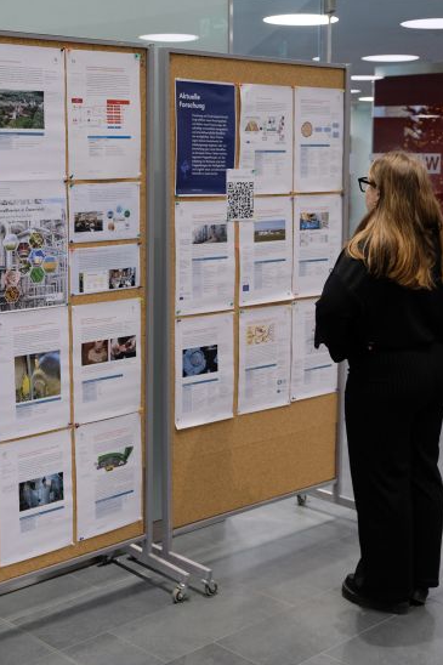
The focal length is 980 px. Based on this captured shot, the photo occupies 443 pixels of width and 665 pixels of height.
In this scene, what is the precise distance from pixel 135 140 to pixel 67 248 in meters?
0.46

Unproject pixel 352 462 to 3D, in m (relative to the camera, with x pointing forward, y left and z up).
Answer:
(3.44, -0.46, -0.46)

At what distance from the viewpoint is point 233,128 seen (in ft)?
11.8

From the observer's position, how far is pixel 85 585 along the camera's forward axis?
364 centimetres

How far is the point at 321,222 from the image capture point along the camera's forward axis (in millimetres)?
4017

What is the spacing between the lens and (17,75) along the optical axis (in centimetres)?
294

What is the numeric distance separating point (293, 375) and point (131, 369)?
33.0 inches

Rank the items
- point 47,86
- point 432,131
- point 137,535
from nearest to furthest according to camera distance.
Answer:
point 47,86 → point 137,535 → point 432,131

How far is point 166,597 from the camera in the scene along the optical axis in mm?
3542

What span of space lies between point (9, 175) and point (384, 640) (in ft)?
6.30

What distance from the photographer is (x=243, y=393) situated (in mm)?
3829

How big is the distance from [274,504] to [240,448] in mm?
771

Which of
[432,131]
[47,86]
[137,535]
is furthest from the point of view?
[432,131]

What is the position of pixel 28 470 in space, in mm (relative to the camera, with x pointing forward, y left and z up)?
(3189, 629, -449)

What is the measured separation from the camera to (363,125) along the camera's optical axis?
44.6 ft

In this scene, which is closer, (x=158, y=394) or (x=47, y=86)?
(x=47, y=86)

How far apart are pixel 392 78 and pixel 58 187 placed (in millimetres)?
3760

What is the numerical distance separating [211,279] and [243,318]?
0.77ft

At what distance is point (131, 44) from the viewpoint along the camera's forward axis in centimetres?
324

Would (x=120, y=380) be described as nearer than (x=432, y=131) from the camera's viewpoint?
Yes

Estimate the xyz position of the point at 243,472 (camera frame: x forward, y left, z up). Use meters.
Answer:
(3.89, -0.09, -0.56)

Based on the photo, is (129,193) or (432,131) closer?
(129,193)

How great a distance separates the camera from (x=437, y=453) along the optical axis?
136 inches
